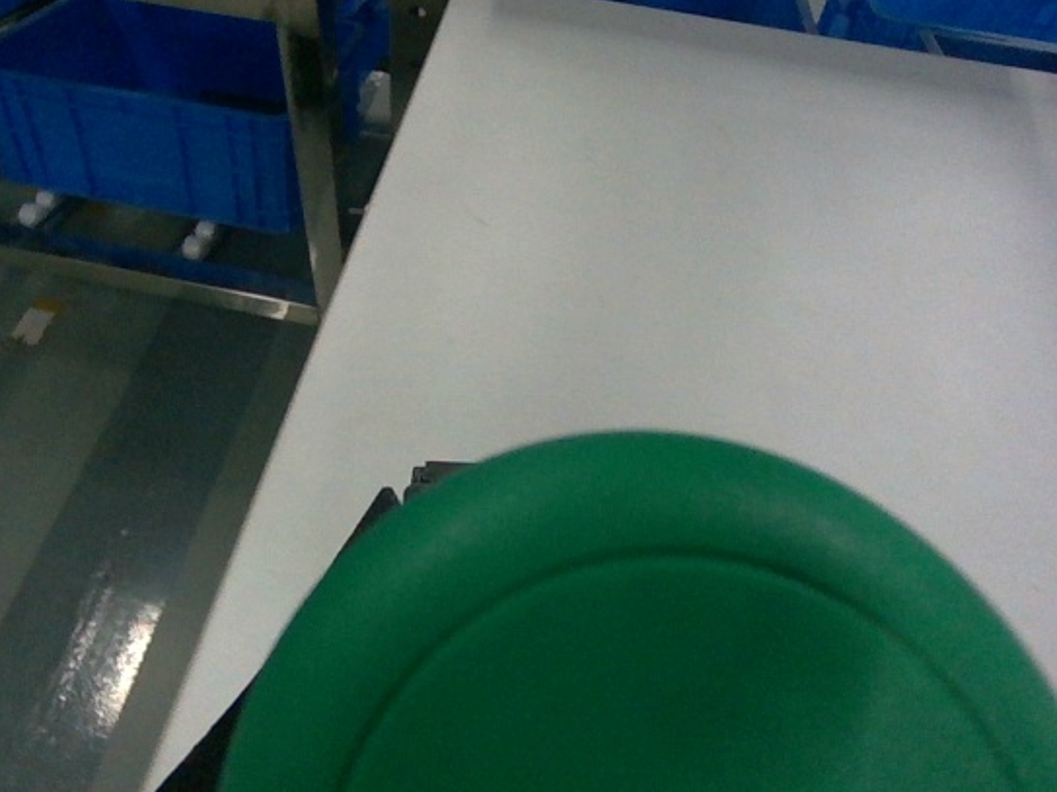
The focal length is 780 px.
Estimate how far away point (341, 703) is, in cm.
6.9
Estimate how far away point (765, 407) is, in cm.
31.6
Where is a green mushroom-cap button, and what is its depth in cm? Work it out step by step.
Pixel: (668, 627)
Opposite edges: (298, 612), (997, 612)
Apparent size = 997 - 298 = 699 px
Real size ≈ 6.7 cm
Distance = focal length × real size / apparent size = 780 × 6.7 / 699 = 7.5 cm
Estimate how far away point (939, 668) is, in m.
0.066
